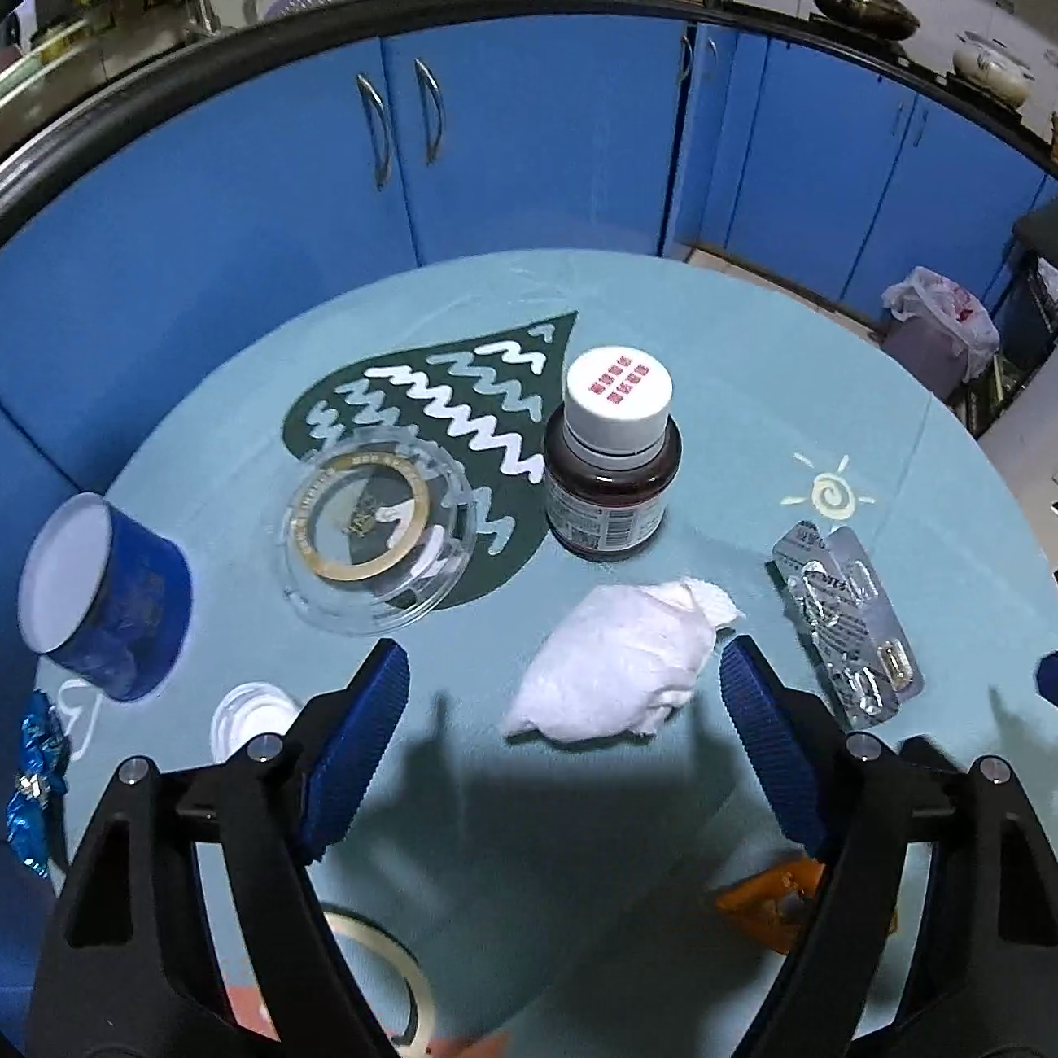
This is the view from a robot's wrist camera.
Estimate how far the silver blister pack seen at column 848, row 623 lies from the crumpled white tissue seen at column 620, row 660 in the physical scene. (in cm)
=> 9.0cm
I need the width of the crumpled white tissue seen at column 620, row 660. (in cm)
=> That'd be about 4.3cm.
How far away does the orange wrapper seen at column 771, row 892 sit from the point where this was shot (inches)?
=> Around 4.5in.
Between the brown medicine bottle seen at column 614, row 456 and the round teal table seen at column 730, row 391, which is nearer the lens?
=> Closer: the brown medicine bottle
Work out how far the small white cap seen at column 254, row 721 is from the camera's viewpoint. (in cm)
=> 14.4cm from the camera.
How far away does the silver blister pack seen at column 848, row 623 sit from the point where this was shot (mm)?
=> Estimated at 156mm.
